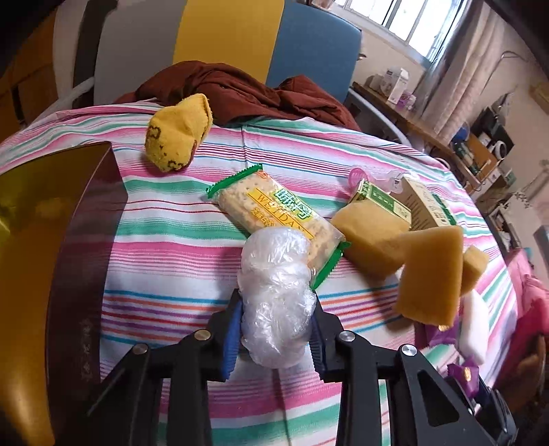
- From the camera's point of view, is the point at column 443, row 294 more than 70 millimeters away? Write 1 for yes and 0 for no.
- 1
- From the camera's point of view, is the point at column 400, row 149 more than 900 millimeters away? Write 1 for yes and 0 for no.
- 0
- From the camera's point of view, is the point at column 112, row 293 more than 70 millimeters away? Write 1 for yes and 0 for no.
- 1
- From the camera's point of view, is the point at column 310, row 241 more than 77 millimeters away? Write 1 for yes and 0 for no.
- 1
